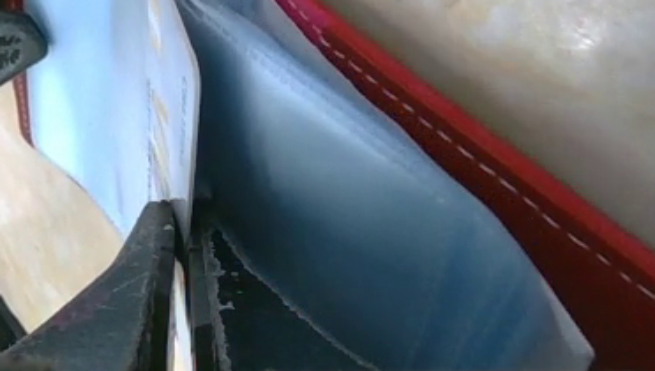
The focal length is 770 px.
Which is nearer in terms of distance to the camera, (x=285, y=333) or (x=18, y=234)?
(x=285, y=333)

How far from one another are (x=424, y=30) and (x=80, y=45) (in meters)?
0.095

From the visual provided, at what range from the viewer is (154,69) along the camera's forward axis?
13.6 cm

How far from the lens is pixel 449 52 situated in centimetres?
9.5

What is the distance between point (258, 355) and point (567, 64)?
0.144 ft

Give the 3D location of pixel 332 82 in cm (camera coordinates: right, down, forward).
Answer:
(0.0, -1.5, 10.8)

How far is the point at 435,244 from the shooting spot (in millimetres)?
101

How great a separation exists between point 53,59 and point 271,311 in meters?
0.110

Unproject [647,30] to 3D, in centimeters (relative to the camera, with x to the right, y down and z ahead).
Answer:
(3.0, -1.5, 7.6)

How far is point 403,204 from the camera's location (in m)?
0.102

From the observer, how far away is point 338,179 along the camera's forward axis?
0.358ft

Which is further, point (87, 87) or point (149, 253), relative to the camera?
point (87, 87)

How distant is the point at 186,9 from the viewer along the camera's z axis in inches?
4.57

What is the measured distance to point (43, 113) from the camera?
190mm

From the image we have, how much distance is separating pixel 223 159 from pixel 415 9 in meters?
0.045

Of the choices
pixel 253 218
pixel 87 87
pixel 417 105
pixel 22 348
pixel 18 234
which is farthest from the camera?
pixel 18 234

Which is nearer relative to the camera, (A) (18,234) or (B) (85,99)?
(B) (85,99)

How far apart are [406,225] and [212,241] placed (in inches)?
1.22

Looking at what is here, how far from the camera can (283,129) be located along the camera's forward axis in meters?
0.113

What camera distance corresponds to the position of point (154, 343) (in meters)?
0.081

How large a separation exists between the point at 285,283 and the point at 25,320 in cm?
27.0

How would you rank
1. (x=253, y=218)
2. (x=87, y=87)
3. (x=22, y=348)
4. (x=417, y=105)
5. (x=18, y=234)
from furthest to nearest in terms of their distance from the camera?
(x=18, y=234) → (x=87, y=87) → (x=253, y=218) → (x=417, y=105) → (x=22, y=348)

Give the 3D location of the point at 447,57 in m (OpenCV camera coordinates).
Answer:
(0.014, -0.016, 0.095)
